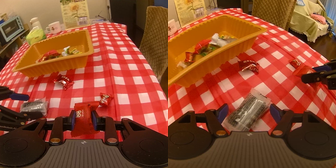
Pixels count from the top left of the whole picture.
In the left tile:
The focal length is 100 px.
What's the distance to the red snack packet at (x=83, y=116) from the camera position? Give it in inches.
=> 5.0 inches or so.
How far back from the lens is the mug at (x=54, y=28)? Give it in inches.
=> I'd say 23.2 inches.
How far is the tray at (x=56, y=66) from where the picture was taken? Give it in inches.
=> Somewhere near 11.2 inches.
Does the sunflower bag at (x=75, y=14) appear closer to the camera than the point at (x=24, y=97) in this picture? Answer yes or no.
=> no
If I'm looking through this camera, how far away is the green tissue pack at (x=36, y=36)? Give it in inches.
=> It's roughly 21.5 inches from the lens.
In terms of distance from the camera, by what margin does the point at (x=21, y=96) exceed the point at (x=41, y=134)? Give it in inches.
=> That's about 5.8 inches.
